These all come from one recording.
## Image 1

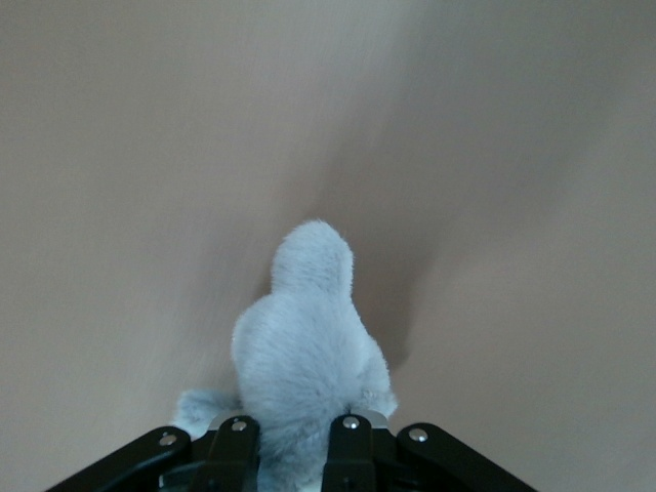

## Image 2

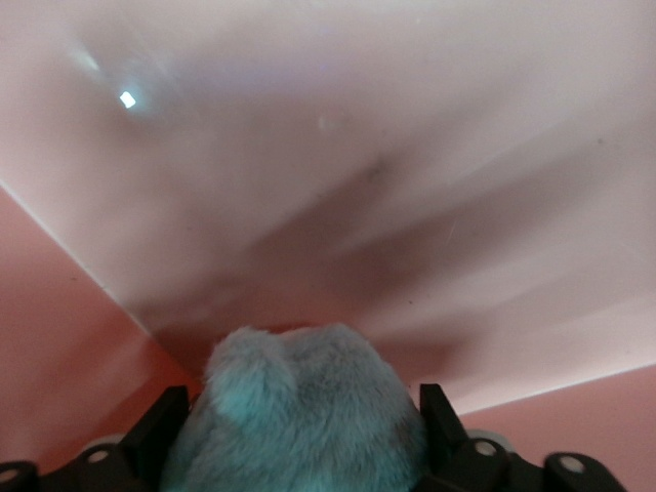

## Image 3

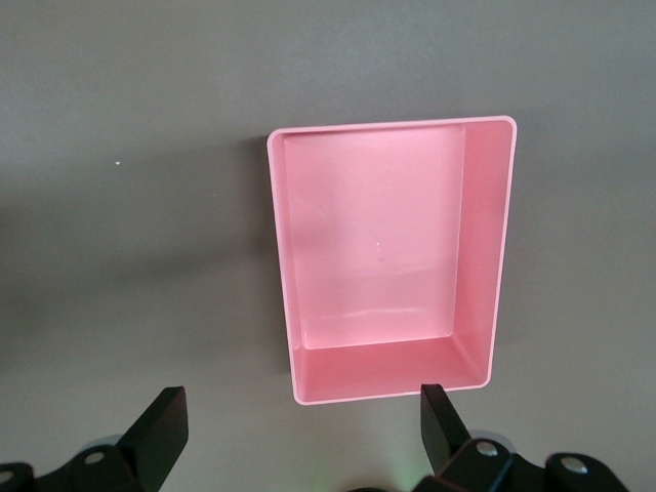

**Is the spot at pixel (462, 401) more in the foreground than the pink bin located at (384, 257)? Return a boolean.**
False

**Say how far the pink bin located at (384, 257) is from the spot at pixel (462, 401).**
27.9 cm

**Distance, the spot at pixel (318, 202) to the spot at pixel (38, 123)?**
32.7 cm

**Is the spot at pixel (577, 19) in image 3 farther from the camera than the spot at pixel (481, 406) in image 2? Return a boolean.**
True

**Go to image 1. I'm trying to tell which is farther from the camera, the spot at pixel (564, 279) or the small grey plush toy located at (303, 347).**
The spot at pixel (564, 279)

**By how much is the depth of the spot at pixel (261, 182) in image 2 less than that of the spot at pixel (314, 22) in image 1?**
4.8 cm

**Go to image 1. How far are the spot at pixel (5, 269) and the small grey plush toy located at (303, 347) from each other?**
17.7 cm

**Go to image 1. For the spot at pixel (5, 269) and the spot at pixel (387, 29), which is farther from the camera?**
The spot at pixel (5, 269)

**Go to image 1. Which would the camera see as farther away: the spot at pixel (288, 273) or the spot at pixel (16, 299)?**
The spot at pixel (16, 299)

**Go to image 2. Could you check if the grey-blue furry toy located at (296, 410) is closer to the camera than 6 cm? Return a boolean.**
False

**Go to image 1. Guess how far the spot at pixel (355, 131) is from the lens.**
18.7 cm

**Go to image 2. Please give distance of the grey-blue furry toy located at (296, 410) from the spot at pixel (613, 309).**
12.6 cm

